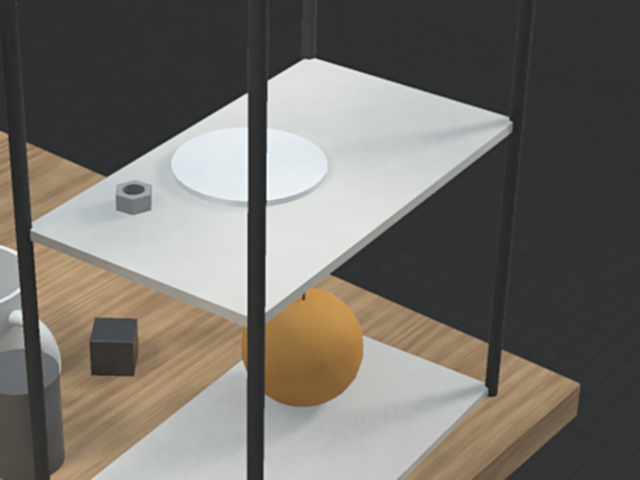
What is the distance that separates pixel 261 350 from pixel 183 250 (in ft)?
0.271

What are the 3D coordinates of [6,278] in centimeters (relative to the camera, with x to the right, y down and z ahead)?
(-21.1, 2.6, 113.9)

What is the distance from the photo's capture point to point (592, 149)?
10.758 ft

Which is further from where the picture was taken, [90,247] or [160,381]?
[160,381]

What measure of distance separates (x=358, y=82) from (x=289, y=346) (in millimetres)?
173

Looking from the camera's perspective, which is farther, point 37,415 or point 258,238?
point 37,415

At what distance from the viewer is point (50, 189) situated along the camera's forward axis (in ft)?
4.488

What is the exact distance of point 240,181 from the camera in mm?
952

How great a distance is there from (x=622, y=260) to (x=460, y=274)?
290 millimetres

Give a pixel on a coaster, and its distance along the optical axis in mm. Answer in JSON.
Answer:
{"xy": [224, 167], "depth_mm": 966}

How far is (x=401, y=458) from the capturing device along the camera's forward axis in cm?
106.8

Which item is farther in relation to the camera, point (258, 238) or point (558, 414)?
point (558, 414)

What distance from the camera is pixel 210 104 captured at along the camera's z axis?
3.407 m

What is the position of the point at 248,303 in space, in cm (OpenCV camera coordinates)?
(-3.5, 3.1, 83.1)

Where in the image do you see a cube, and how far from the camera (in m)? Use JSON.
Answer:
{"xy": [114, 346], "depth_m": 1.134}

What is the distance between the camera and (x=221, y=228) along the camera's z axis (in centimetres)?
91.5

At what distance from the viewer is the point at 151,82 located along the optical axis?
137.31 inches

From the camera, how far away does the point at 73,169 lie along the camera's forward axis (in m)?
1.398

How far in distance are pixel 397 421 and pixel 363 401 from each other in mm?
30
